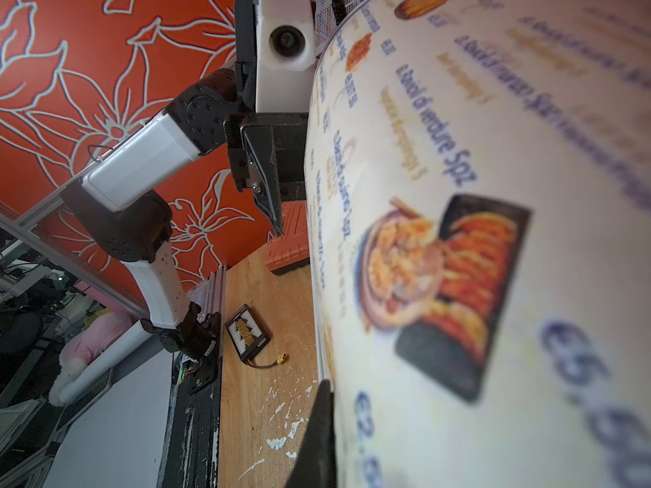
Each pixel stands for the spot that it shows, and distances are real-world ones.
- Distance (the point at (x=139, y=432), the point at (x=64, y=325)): 104.7 cm.
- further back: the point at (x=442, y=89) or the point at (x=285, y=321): The point at (x=285, y=321).
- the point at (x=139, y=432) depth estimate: 62.1 cm.
